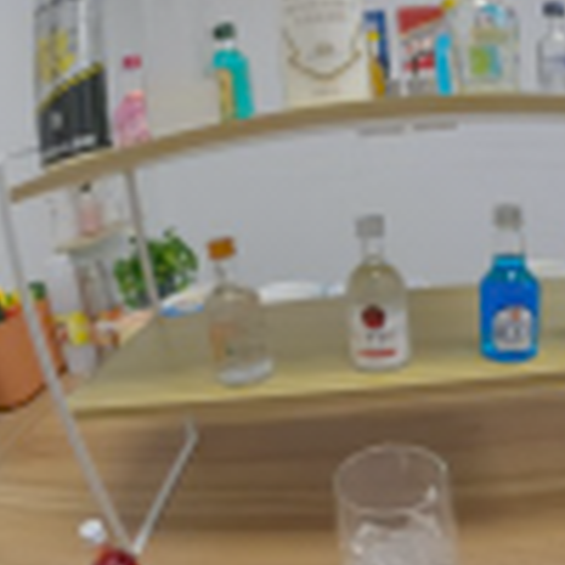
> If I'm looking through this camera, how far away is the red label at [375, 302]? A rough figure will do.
0.30 m
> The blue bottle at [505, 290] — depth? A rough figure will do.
0.28 m
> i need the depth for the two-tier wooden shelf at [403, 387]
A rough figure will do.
0.29 m
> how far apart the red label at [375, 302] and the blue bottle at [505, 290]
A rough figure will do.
0.08 m
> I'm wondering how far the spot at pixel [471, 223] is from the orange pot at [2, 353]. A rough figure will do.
1.84 m
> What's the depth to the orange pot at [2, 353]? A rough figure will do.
0.73 m
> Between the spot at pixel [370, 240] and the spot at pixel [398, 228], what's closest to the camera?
the spot at pixel [370, 240]
